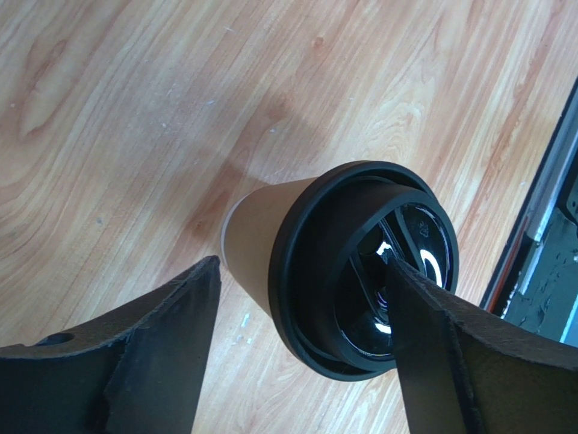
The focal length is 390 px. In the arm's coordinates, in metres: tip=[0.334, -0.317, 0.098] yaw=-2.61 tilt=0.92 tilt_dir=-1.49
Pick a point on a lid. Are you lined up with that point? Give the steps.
Lid: at (365, 289)
Spot straight below the gripper: (301, 270)
Offset right in the picture ~ 0.016 m
Offset up in the picture ~ -0.005 m
Picture right, in the arm's axes = (cos(yaw), sin(yaw)) = (cos(-2.61), sin(-2.61)) = (-0.862, -0.507)
Picture up, in the arm's axes = (-sin(yaw), cos(yaw)) = (0.507, -0.862)
Move = offset right * picture right + offset up * picture up = 0.016 * (-0.862, -0.507) + (-0.005) * (0.507, -0.862) = (-0.016, -0.004) m
New position = tip + move = (0.334, -0.317) + (-0.016, -0.004) = (0.318, -0.321) m
Length of the move = sqrt((-0.016)**2 + (-0.004)**2) = 0.016 m
Lined up (within 0.02 m)? 0.016 < 0.02, so yes
